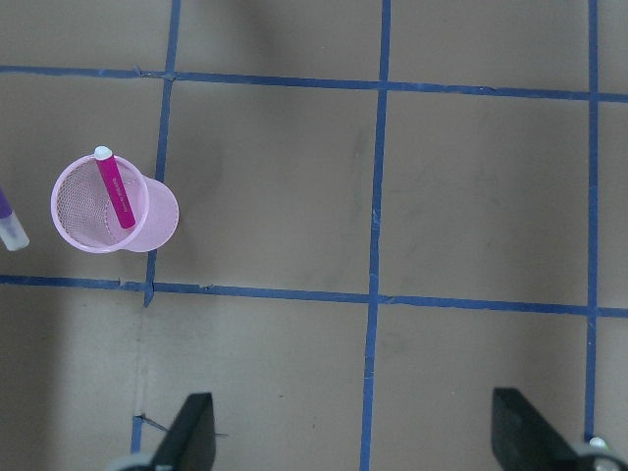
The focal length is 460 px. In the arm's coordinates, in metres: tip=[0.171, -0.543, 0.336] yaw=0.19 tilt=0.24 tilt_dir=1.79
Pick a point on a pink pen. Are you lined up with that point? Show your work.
Pink pen: pixel (103, 154)
Spot straight below the gripper: (331, 329)
Gap right in the image ≈ -0.193 m
Gap up in the image ≈ 0.159 m
Image right, in the arm's axes = (cos(yaw), sin(yaw)) = (cos(0.19), sin(0.19)) = (0.982, 0.189)
Image up, in the arm's axes = (-sin(yaw), cos(yaw)) = (-0.189, 0.982)
Move = gap right × image right + gap up × image up = -0.193 × (0.982, 0.189) + 0.159 × (-0.189, 0.982) = (-0.220, 0.120) m
Goal = tip + move = (0.171, -0.543) + (-0.220, 0.120) = (-0.049, -0.423) m
Length of the move = √((-0.220)² + 0.120²) = 0.251 m
Lined up (within 0.02 m)? 0.251 ≥ 0.02, so no
